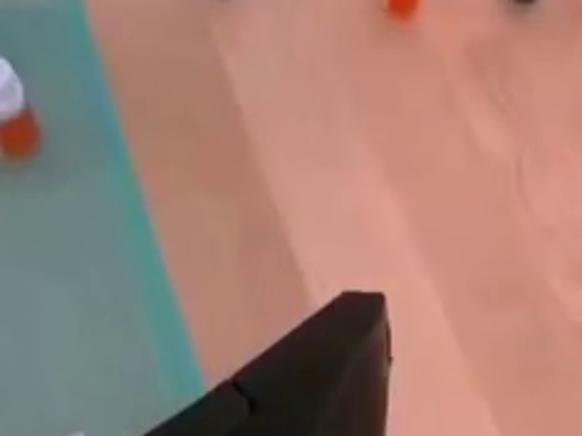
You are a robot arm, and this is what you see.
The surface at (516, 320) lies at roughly 30.4 cm from the camera.
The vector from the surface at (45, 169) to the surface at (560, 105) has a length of 22.2 cm.
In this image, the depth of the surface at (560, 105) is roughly 35.7 cm.
